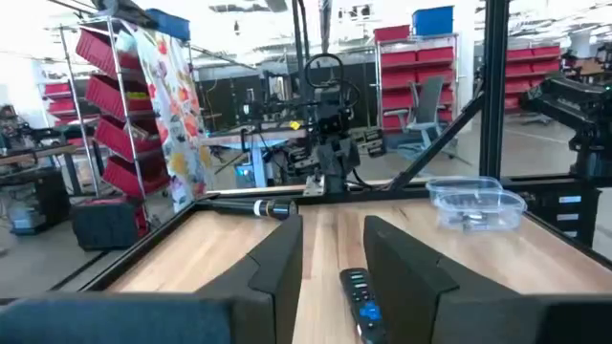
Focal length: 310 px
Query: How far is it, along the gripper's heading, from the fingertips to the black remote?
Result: 253mm forward.
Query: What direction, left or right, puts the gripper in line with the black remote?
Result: My answer: right.
